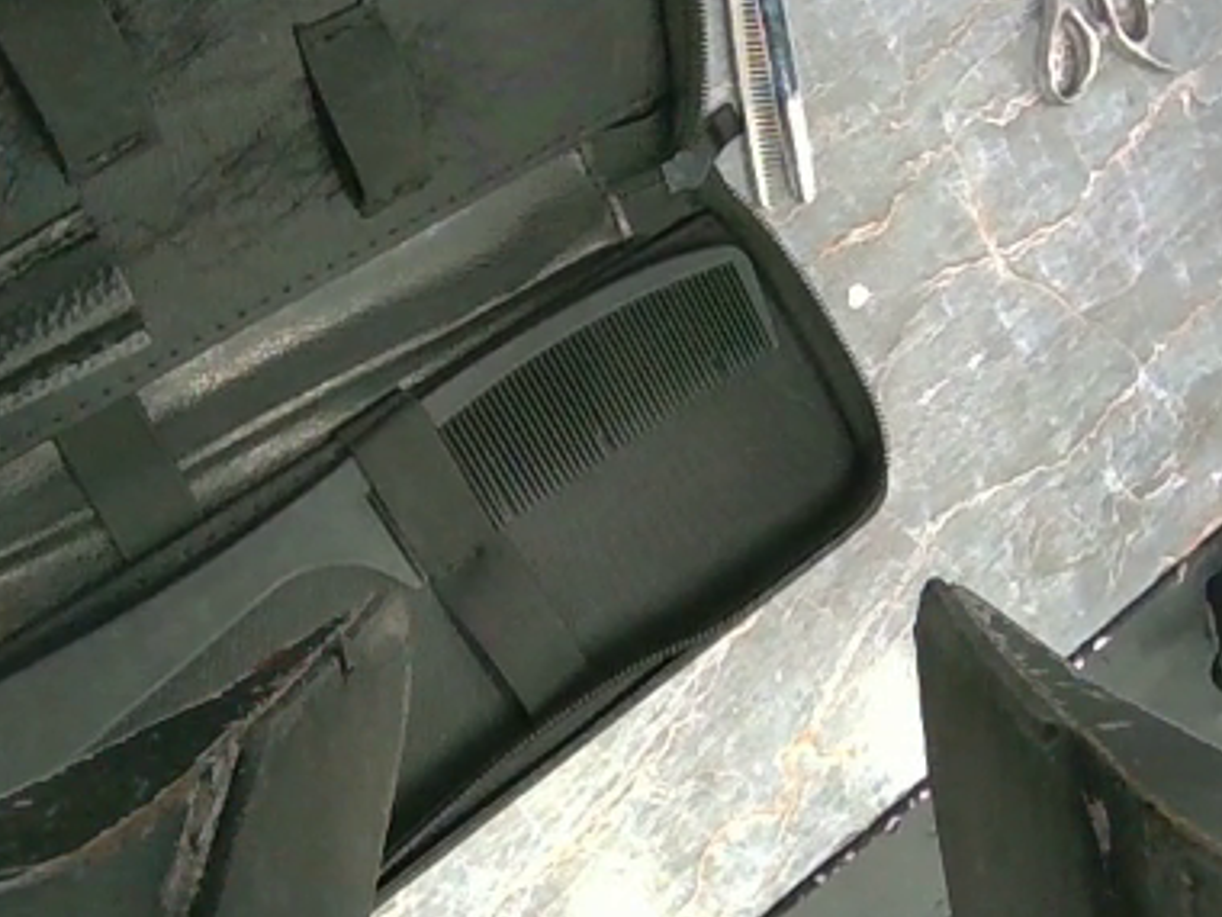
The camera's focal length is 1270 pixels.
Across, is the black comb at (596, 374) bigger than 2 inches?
no
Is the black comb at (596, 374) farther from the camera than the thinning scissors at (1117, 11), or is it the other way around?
thinning scissors
